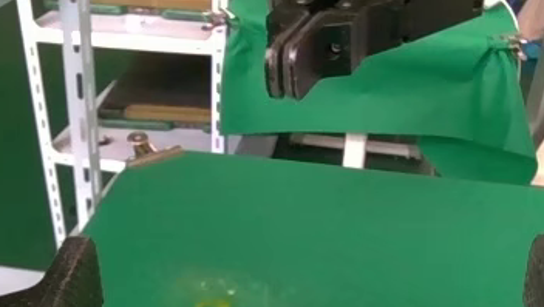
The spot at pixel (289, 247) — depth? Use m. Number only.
0.680
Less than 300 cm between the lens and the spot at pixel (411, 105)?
Yes.
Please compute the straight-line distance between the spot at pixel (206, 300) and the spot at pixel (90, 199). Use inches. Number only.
8.5
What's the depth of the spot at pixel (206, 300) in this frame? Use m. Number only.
0.609
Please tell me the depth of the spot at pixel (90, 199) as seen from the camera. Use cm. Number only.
74.7
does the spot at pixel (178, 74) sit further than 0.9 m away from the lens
Yes.
